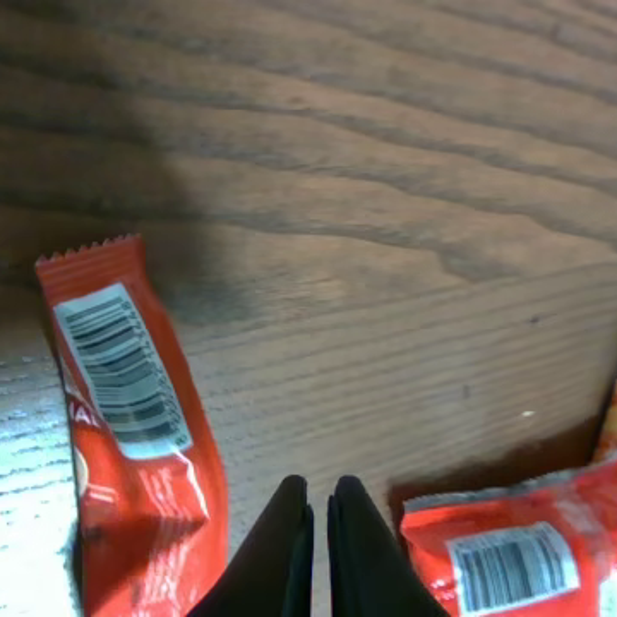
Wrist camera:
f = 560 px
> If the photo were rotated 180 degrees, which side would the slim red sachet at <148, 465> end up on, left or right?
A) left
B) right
B
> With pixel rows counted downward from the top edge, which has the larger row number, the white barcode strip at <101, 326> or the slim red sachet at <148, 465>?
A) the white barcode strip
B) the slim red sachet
B
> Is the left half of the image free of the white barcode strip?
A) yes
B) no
B
